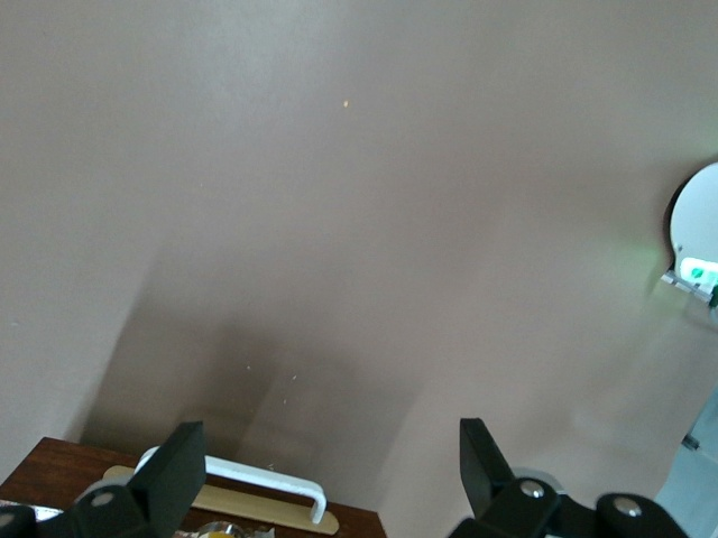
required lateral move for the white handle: Left
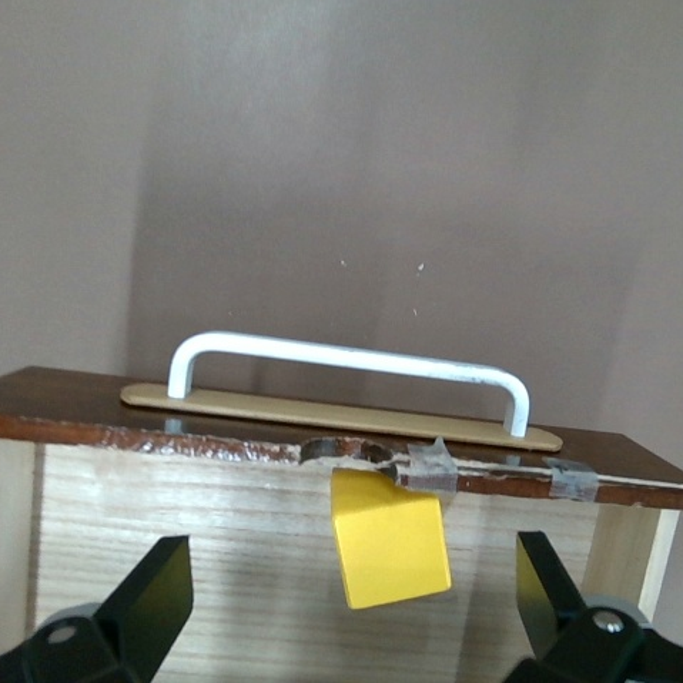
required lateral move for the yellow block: Right
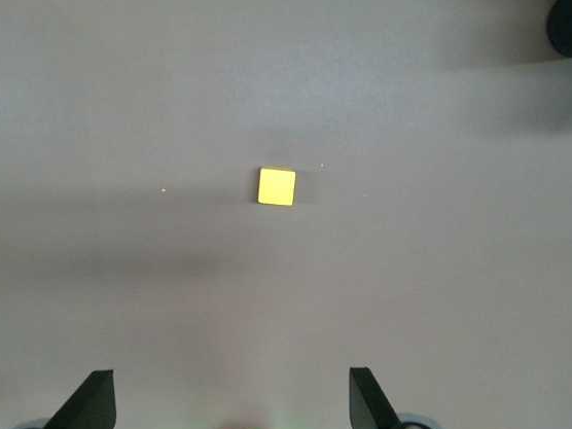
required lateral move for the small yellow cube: Right
